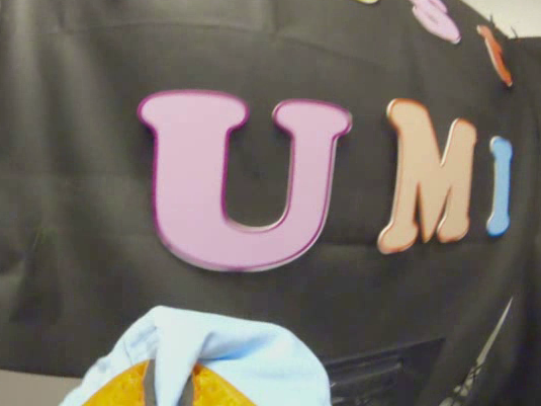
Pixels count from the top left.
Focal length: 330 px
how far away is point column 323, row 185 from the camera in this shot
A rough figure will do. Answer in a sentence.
It's 513 millimetres away.
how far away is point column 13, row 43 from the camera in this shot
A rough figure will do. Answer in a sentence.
It's 328 millimetres away.
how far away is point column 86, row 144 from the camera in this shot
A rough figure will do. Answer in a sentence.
It's 411 millimetres away.
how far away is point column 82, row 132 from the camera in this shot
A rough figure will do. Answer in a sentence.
It's 407 millimetres away.
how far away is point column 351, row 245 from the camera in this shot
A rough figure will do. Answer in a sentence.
It's 547 millimetres away.
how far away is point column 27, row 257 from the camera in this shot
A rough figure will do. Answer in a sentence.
It's 379 millimetres away.
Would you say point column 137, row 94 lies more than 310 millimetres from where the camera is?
yes
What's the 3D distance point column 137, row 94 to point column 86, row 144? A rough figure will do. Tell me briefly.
Around 110 millimetres.
